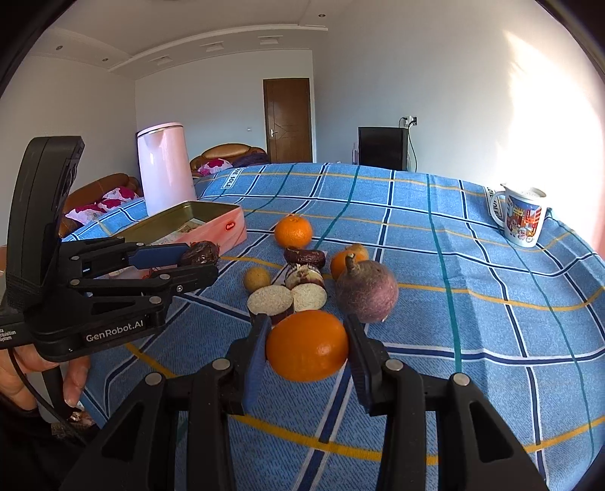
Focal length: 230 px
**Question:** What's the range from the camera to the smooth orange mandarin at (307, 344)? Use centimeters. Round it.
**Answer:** 9 cm

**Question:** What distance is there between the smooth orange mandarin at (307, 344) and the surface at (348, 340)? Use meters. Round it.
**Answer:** 0.02 m

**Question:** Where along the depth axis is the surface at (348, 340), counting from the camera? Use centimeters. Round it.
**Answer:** 10 cm

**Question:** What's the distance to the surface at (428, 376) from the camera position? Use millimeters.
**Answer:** 68 mm

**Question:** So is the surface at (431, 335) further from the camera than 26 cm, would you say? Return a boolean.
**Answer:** false

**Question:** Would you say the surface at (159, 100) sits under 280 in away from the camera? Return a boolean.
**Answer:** true

